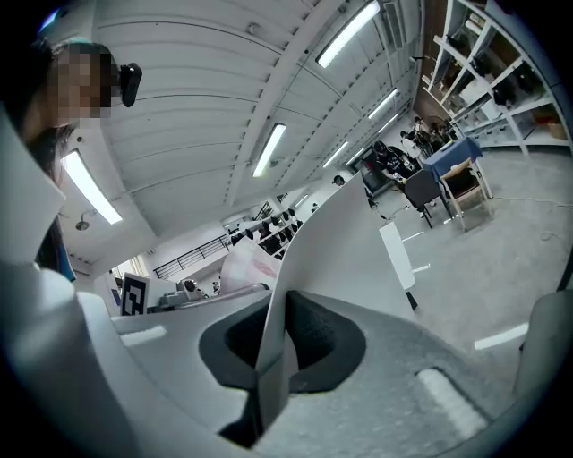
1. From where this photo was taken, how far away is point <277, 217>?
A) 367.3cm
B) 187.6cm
A
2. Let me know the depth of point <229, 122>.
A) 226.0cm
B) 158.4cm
B
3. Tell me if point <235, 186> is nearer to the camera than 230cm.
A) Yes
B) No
B
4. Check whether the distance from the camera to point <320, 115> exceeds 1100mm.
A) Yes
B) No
A
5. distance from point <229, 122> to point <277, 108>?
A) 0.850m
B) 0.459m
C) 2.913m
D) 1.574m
A
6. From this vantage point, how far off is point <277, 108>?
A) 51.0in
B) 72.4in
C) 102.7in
B
